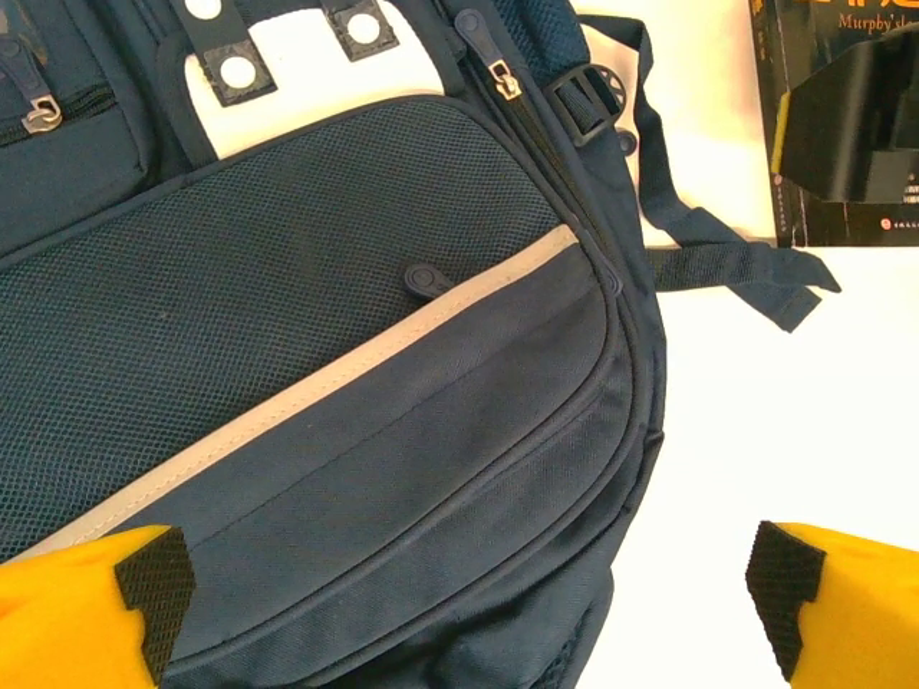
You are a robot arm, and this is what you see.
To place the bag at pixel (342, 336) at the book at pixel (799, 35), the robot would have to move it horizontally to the right in the image.
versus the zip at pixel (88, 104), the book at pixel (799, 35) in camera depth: farther
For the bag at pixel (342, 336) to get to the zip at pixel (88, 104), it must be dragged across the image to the left.
